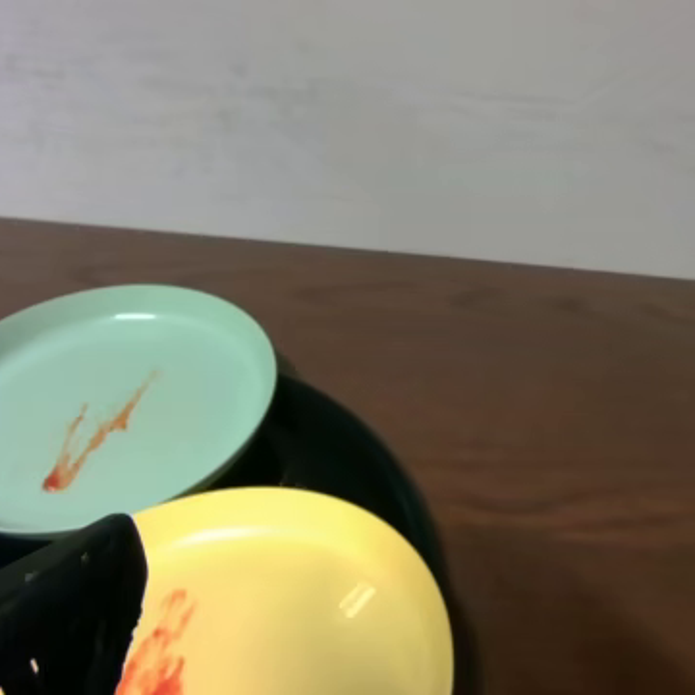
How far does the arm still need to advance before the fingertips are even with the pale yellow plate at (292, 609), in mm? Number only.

114

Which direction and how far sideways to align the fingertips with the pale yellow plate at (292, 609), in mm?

left by 62

